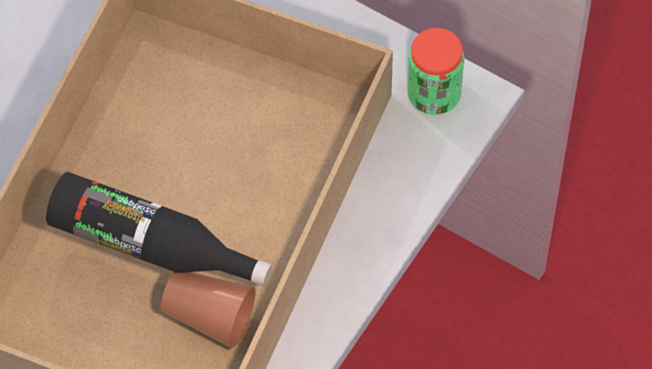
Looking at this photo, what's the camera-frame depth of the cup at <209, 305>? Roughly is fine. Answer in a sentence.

As far as I can tell, the cup at <209, 305> is 3.0 m from the camera.

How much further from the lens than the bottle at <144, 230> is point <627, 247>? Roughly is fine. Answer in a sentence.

The depth gap between the bottle at <144, 230> and the farther point <627, 247> is 1.1 m.

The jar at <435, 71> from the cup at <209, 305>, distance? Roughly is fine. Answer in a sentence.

The cup at <209, 305> lies at a distance from the jar at <435, 71> of about 0.4 m.

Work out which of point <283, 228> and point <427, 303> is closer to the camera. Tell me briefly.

Depth-wise, of point <283, 228> and point <427, 303>, the nearer is point <283, 228>.

